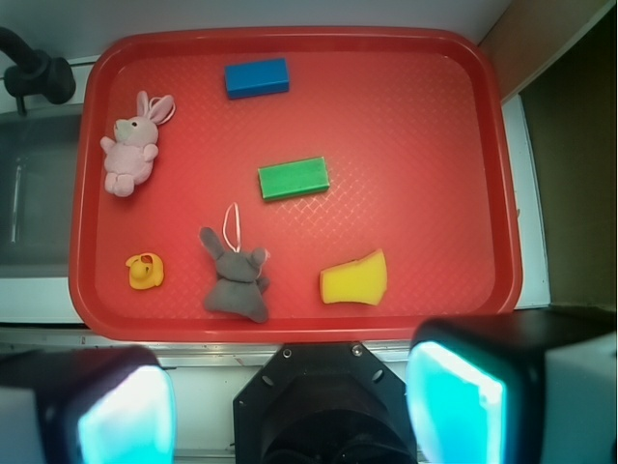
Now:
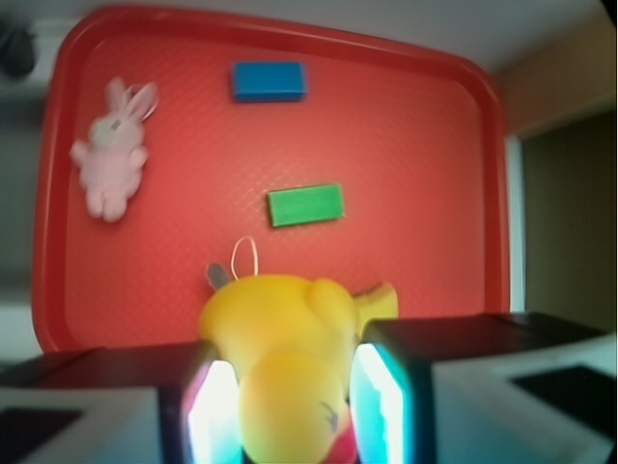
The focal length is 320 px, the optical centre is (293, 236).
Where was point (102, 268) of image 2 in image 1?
[124, 242]
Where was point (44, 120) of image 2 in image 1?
[82, 127]
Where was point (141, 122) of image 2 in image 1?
[157, 124]
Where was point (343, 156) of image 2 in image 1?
[328, 133]
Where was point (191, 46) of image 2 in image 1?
[193, 59]
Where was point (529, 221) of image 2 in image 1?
[543, 185]
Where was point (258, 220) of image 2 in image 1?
[251, 195]
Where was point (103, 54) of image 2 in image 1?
[126, 74]
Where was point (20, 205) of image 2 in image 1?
[65, 195]
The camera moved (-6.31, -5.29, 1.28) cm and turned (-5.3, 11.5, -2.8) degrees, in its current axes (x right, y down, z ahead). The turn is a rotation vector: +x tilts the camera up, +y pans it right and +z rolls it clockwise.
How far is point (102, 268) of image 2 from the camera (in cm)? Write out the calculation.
In image 1: (124, 242)
Lens distortion: small
Corrected for the turn = (124, 242) rotated by (5.3, -11.5, 2.8) degrees = (30, 200)
Parallax in x = 30 - 102 = -72 px
Pixels from centre = 30 - 293 = -263 px
Depth = (focal length * move right - pixels from centre * move ahead) / parallax = (320 * (-6.31) - (-263) * 1.28) / (-72) = (-2019.2 - (-336.64)) / (-72) = -1682.56 / (-72) = 23.4 cm
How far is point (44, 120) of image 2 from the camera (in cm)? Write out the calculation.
In image 1: (82, 127)
Lens distortion: too large to triangulate
Depth by eye ≈ 22.1 cm
